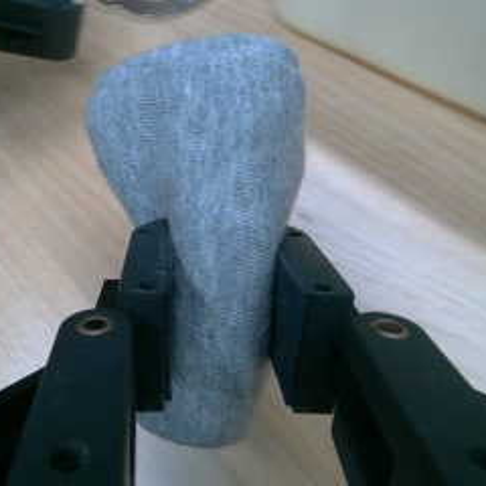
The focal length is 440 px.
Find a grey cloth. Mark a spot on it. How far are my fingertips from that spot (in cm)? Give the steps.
Where the fingertips would meet: pixel (214, 268), depth: about 11.2 cm
Grey cloth: pixel (197, 116), depth: about 8.4 cm
Ahead = object depth - fingertip depth = 8.4 - 11.2 = -2.8 cm
Right of the fingertips: about -0.5 cm
Down from the fingertips: about -3.1 cm
Straight-line distance = sqrt(ahead^2 + right^2 + down^2) = sqrt((-2.8)^2 + (-0.5)^2 + (-3.1)^2) = 4.2 cm
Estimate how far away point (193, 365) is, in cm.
8.9
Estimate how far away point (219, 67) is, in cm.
8.2
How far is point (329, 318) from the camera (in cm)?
7.4
